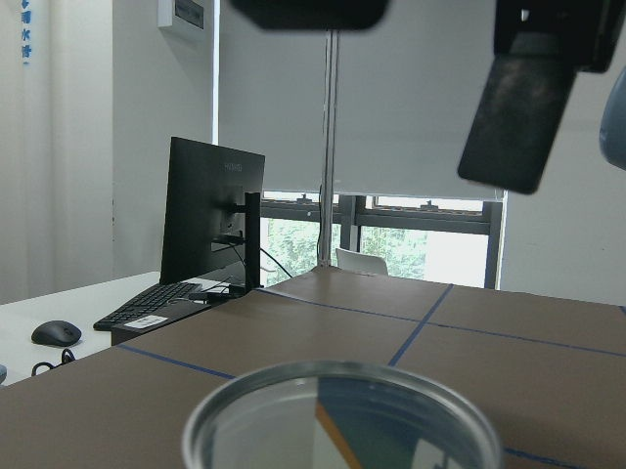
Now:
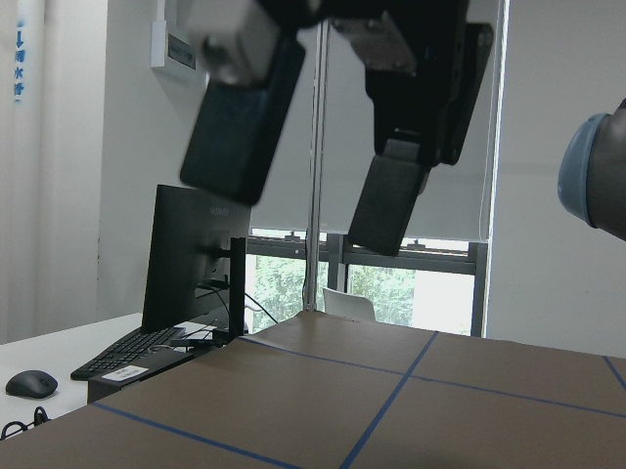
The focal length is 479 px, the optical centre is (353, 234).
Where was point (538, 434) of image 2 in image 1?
[554, 374]
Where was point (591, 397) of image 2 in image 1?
[607, 342]
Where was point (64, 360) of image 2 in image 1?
[85, 313]
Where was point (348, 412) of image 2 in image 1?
[366, 354]
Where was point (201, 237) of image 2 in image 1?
[216, 191]
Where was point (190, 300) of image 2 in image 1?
[206, 254]
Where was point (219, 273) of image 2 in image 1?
[234, 228]
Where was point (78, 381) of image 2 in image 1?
[101, 331]
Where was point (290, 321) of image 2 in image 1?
[306, 276]
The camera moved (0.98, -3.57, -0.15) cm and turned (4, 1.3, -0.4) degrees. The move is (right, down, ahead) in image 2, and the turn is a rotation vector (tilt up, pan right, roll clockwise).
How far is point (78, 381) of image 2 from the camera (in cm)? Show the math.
Same point in image 1: (101, 331)
Lens distortion: small
Without the rotation = (101, 331) rotated by (-4, -1.3, 0.4) degrees = (82, 366)
Disparity in y = 366 - 381 = -15 px
Pixels from centre = 366 - 234 = 132 px
Depth = (focal length · move down - pixels from centre · move ahead) / disparity = (479 · (-3.57) - 132 · (-0.15)) / (-15) = (-1710.03 - (-19.8)) / (-15) = -1690.23 / (-15) = 112.7 cm
